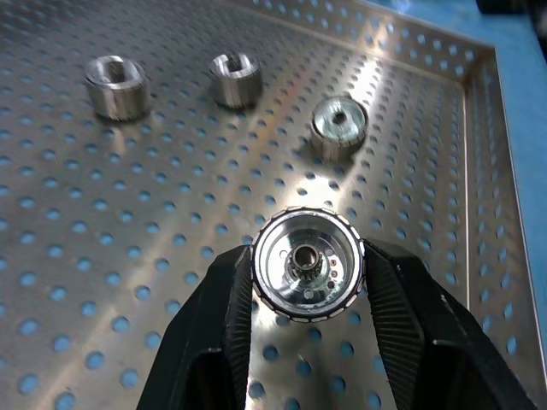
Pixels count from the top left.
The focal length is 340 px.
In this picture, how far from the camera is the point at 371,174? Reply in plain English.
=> It's about 23.4 cm away.
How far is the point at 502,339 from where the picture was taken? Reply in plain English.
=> About 15.7 cm from the camera.
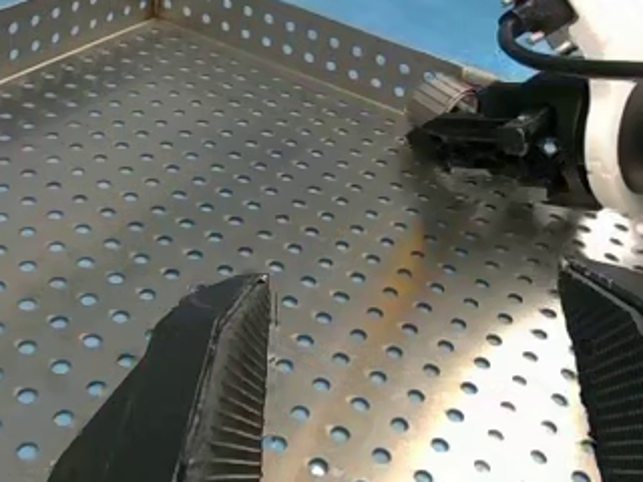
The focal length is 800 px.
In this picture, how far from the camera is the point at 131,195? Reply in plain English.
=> It's about 35.3 cm away.
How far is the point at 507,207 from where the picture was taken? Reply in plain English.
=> About 39.0 cm from the camera.
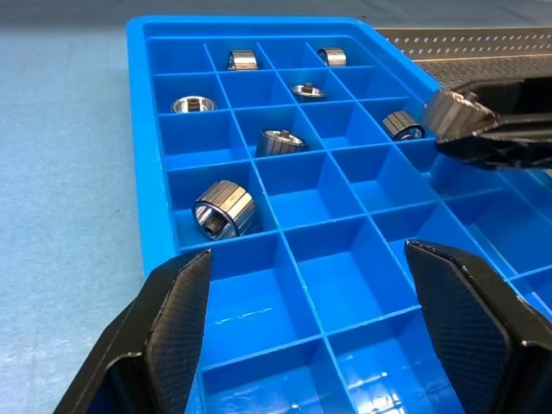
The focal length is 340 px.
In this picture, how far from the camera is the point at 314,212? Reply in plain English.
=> It's about 23.8 cm away.
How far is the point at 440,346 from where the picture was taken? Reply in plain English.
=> About 8.4 cm from the camera.
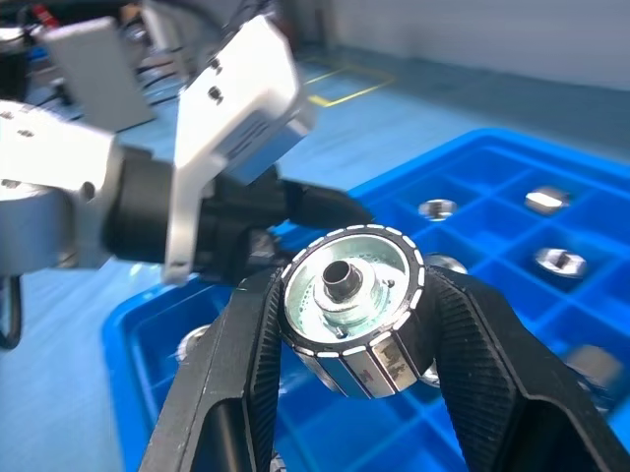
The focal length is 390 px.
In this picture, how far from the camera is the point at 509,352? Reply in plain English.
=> It's about 6.3 cm away.
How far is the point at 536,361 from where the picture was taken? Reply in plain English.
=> About 6.2 cm from the camera.
